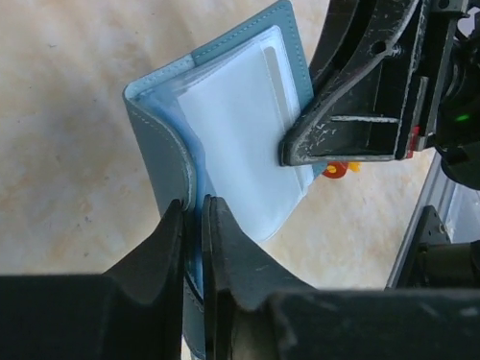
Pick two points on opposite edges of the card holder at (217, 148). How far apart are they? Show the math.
Actual size ≈ 9.8 cm
Opposite edges: (204, 45), (266, 237)
Size in the image = √((266 − 204)² + (237 − 45)²) = 202 px
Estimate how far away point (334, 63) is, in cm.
23.7
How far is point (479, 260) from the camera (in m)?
0.44
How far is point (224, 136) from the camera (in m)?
0.18
